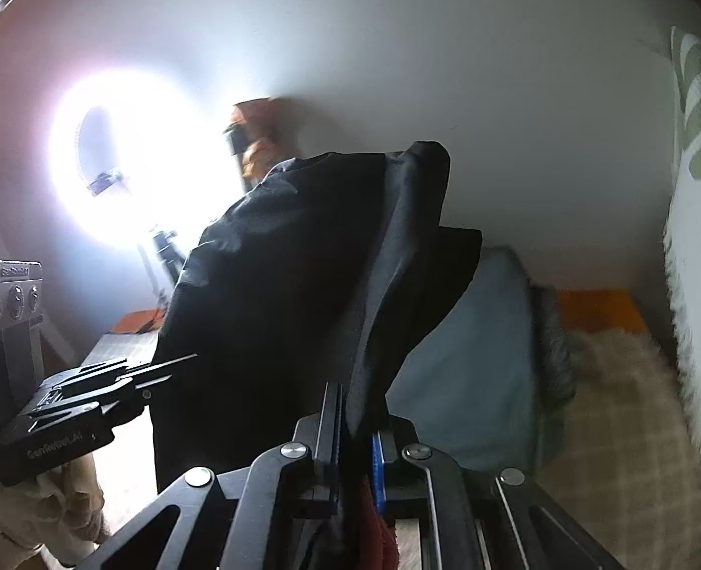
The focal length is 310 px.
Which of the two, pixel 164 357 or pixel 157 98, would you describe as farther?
pixel 157 98

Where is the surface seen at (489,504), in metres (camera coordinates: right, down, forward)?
(0.036, 0.055, 0.059)

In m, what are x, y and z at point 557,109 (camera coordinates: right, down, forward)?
(0.223, -0.197, 0.246)

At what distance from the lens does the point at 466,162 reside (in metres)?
0.322

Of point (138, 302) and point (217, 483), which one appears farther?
point (138, 302)

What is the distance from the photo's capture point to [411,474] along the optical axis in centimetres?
7.1

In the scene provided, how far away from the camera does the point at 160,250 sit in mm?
430

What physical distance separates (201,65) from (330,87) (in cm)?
18.3

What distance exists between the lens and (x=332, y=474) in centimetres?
6.9

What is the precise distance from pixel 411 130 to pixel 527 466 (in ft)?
1.109

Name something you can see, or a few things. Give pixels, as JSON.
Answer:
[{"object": "pants", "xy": [296, 273]}, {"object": "bright ring light", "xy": [111, 163]}]

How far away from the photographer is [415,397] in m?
0.242

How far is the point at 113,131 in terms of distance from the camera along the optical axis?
34.0 centimetres

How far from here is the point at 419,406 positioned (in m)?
0.234

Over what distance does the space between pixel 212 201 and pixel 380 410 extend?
0.435 meters

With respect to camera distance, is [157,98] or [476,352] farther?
[157,98]

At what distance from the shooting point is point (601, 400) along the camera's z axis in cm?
23.1

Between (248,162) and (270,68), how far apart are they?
12.6cm
